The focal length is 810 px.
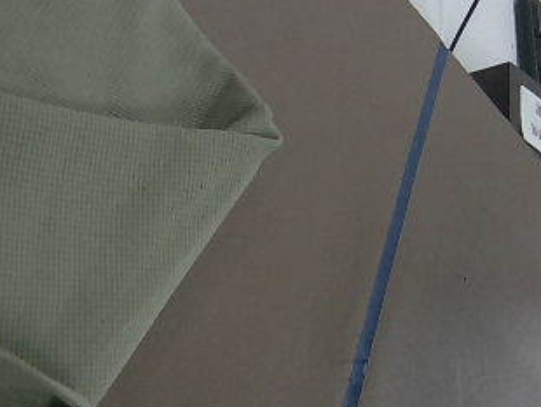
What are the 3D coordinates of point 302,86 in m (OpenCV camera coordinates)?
(0.015, -0.052, 0.364)

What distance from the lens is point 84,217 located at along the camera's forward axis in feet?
0.84

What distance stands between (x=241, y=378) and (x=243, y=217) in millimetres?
63

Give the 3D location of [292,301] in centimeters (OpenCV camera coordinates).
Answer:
(0.9, 4.1, 34.2)

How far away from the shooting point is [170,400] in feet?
0.92

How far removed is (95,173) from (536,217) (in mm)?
393

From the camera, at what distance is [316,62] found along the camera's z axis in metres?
0.37

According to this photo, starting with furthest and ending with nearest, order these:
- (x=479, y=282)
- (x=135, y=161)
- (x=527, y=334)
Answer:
(x=527, y=334) → (x=479, y=282) → (x=135, y=161)

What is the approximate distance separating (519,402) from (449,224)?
0.448 feet

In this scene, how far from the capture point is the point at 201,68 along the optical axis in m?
0.30

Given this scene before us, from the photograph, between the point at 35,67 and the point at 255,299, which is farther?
the point at 255,299

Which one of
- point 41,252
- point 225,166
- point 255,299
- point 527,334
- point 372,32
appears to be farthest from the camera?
point 527,334

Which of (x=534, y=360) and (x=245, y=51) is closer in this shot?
(x=245, y=51)

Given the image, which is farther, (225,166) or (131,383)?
(225,166)

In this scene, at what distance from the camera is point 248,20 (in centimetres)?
33.9

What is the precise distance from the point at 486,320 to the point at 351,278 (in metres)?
0.15

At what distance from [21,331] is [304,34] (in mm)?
193

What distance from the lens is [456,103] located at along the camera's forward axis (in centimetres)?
48.5

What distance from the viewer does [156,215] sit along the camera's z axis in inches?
10.63

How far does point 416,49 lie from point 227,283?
20.0 centimetres

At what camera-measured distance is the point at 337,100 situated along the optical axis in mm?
385

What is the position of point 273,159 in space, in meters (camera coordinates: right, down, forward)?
(0.001, -0.018, 0.344)

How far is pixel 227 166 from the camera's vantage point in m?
0.29
